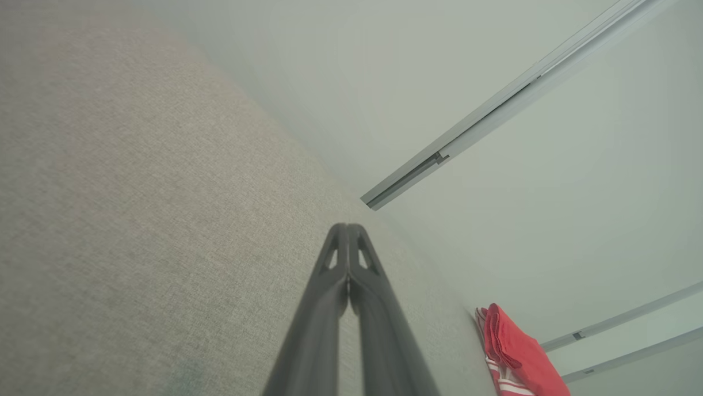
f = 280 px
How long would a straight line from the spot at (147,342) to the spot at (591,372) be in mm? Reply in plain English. Straight-line distance, the spot at (147,342) to the spot at (591,372): 1514 mm.
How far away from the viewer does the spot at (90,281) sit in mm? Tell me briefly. The depth of the spot at (90,281) is 138 mm.
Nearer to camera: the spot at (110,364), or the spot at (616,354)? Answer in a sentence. Of the spot at (110,364) and the spot at (616,354), the shallower in depth is the spot at (110,364).
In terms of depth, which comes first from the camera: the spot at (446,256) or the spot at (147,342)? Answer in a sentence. Weighing the spot at (446,256) against the spot at (147,342) for camera distance, the nearer is the spot at (147,342).
